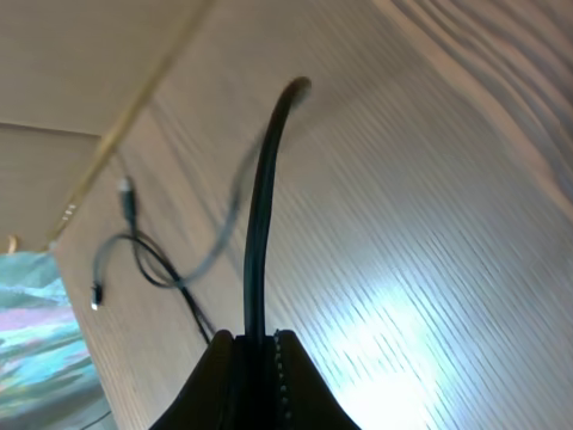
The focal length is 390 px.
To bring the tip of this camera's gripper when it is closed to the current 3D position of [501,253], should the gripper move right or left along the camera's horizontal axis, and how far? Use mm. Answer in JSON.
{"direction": "right", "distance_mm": 117}

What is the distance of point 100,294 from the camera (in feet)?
1.350

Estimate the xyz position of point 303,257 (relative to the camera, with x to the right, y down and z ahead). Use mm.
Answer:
(11, 29, 268)

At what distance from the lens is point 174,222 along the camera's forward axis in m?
0.340

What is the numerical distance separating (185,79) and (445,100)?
213 mm

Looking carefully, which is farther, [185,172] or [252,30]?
[185,172]

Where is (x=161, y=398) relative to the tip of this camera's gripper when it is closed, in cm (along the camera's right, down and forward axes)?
(-11.1, 14.1, 26.4)

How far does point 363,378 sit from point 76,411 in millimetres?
1638

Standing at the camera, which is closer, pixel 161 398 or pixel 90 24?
pixel 90 24

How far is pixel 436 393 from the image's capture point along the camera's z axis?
223mm

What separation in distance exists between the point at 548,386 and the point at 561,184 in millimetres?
97

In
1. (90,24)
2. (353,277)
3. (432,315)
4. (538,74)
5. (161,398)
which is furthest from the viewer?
(161,398)

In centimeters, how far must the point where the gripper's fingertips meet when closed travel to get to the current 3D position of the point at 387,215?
16.0

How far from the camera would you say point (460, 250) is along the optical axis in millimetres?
215

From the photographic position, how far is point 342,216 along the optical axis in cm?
25.2

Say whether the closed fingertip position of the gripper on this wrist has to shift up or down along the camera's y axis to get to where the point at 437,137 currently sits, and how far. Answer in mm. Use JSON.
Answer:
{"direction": "up", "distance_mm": 76}

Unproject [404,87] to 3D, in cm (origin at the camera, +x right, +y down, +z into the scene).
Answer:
(6.7, -7.3, 22.8)

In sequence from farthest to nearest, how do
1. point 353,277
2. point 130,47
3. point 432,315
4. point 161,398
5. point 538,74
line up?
point 161,398
point 130,47
point 353,277
point 432,315
point 538,74

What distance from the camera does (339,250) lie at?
0.831ft

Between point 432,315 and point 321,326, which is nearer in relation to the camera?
point 432,315

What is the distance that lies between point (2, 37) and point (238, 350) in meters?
0.286

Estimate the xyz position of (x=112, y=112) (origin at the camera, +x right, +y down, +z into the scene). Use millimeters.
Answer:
(-167, -98, 361)

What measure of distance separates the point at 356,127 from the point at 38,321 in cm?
71.9

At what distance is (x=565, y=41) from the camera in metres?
0.188

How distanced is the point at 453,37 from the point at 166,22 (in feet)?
0.720

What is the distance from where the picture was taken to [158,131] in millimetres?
349

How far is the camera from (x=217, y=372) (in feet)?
0.231
